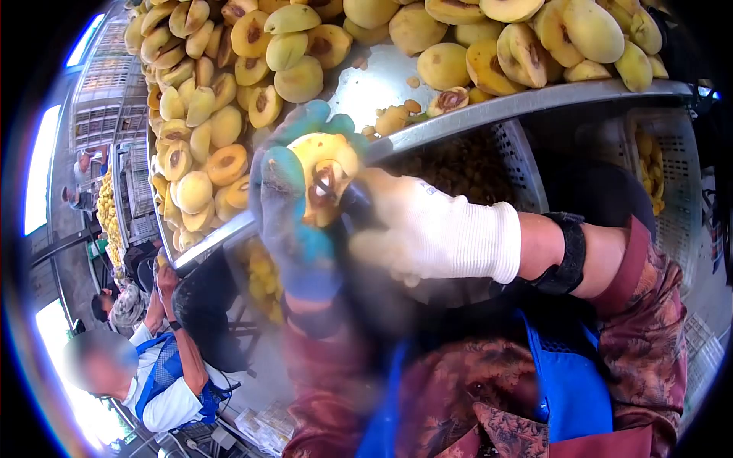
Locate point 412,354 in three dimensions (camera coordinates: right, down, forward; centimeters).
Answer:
(2.5, 12.1, 21.3)

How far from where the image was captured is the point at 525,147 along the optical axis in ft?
1.030

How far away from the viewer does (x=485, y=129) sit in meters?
0.525

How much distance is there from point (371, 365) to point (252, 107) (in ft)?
1.200

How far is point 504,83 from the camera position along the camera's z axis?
16.7 centimetres

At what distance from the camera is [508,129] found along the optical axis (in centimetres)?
33.8

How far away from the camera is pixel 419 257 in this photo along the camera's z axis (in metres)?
0.139

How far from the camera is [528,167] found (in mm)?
322

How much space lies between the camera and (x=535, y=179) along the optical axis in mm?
320

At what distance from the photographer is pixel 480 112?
0.566ft

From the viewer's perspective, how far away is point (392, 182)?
15.0 cm

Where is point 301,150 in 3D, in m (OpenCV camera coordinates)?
(-0.051, -0.049, 0.127)

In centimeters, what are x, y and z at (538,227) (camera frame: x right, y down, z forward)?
(9.4, -0.4, 12.4)

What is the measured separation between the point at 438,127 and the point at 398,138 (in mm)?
37
